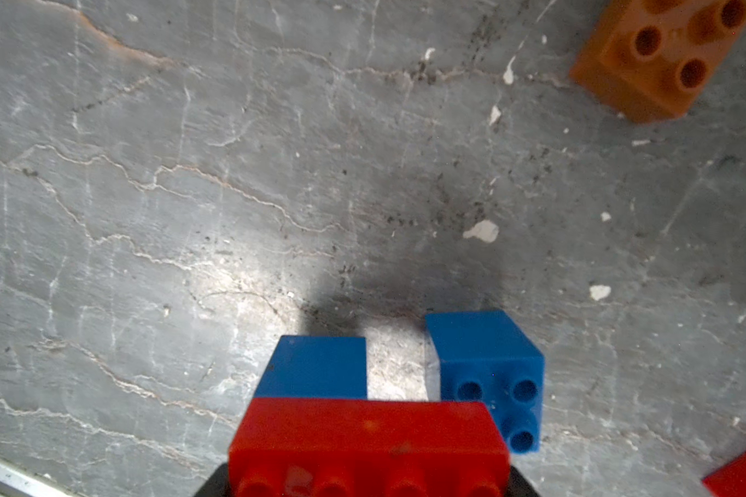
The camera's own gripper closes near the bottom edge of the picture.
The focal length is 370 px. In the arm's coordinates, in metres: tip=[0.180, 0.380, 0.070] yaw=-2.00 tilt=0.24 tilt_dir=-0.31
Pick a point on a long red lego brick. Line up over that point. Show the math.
Long red lego brick: pixel (368, 455)
Going straight down, the gripper lands at: (373, 481)
Error right in the picture ≈ 0.000 m
Error up in the picture ≈ 0.015 m
Picture right, in the arm's axes = (cos(yaw), sin(yaw)) = (cos(-2.00), sin(-2.00)) = (-0.416, -0.909)
Picture up, in the arm's axes = (-sin(yaw), cos(yaw)) = (0.909, -0.416)
Move = error right · picture right + error up · picture up = 0.000 · (-0.416, -0.909) + 0.015 · (0.909, -0.416) = (0.014, -0.006) m
Goal = tip + move = (0.180, 0.380) + (0.014, -0.006) = (0.194, 0.374) m
Distance to move = √(0.014² + (-0.006)²) = 0.015 m
Lined up before the move (within 0.02 m)? 0.015 < 0.02, so yes
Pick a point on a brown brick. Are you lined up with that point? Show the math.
Brown brick: pixel (660, 34)
Going straight down, the gripper lands at: (373, 481)
Error right in the picture ≈ 0.078 m
Error up in the picture ≈ 0.107 m
Picture right, in the arm's axes = (cos(yaw), sin(yaw)) = (cos(-2.00), sin(-2.00)) = (-0.416, -0.909)
Picture up, in the arm's axes = (-sin(yaw), cos(yaw)) = (0.909, -0.416)
Move = error right · picture right + error up · picture up = 0.078 · (-0.416, -0.909) + 0.107 · (0.909, -0.416) = (0.065, -0.115) m
Goal = tip + move = (0.180, 0.380) + (0.065, -0.115) = (0.245, 0.265) m
Distance to move = √(0.065² + (-0.115)²) = 0.132 m
Lined up (within 0.02 m)? 0.132 ≥ 0.02, so no
